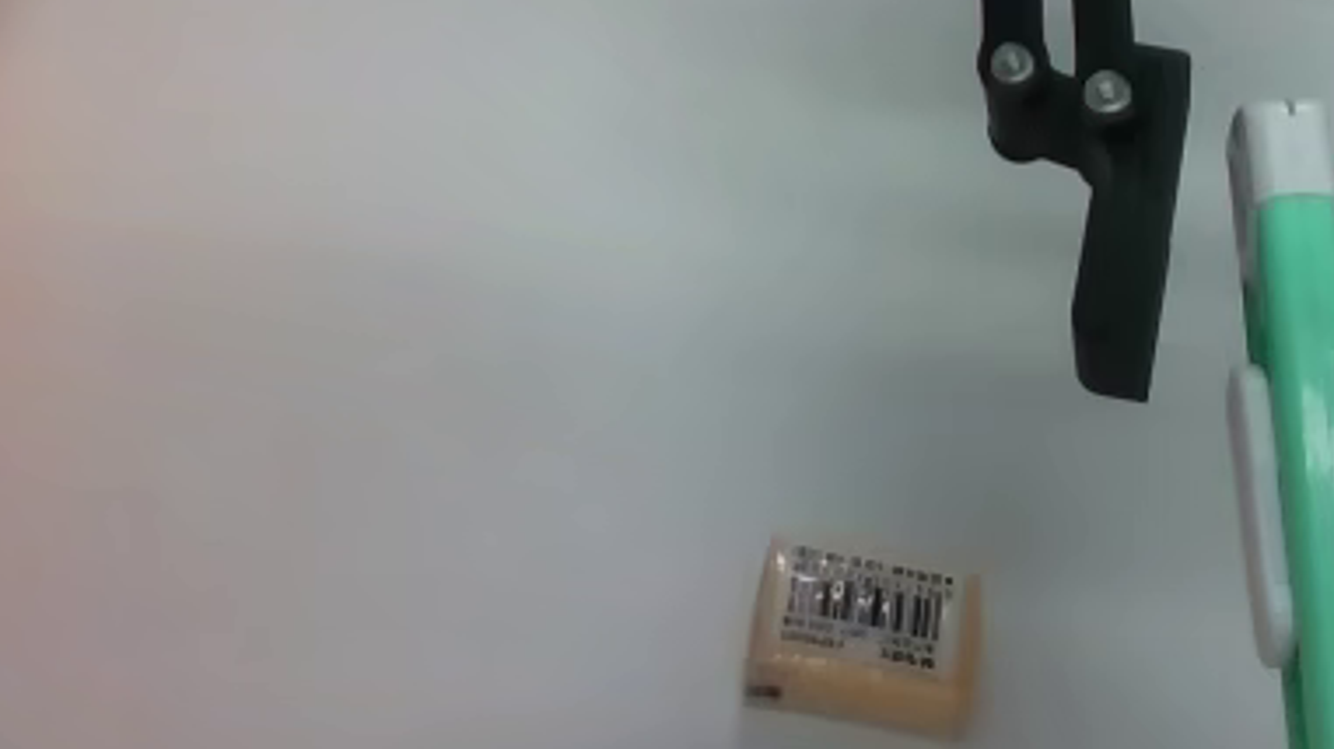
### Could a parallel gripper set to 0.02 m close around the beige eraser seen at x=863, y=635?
no

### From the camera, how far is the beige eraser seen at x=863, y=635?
approx. 310 mm

